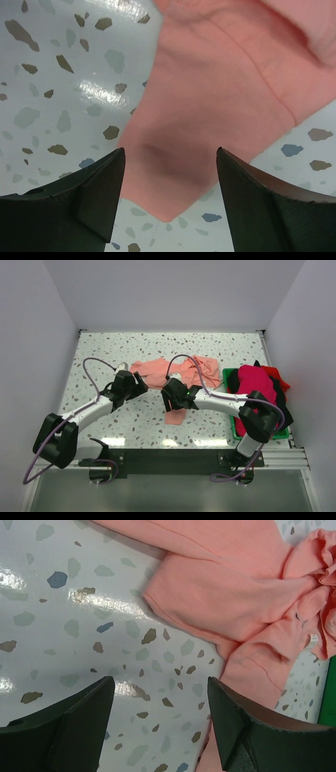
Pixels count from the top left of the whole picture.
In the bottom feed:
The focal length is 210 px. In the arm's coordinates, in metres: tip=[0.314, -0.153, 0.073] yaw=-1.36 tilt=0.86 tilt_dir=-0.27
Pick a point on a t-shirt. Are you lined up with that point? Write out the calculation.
T-shirt: pixel (236, 599)
Spot straight below the gripper: (131, 665)
Offset right in the image ~ 0.098 m
Offset up in the image ~ 0.068 m
Image right, in the arm's axes = (cos(yaw), sin(yaw)) = (cos(-1.36), sin(-1.36)) = (0.209, -0.978)
Image up, in the arm's axes = (-sin(yaw), cos(yaw)) = (0.978, 0.209)
Move = offset right * image right + offset up * image up = 0.098 * (0.209, -0.978) + 0.068 * (0.978, 0.209) = (0.087, -0.082) m
Goal = tip + move = (0.314, -0.153) + (0.087, -0.082) = (0.401, -0.235) m
Distance to move = sqrt(0.087**2 + (-0.082)**2) = 0.120 m
Lined up (within 0.02 m)? 0.120 >= 0.02, so no
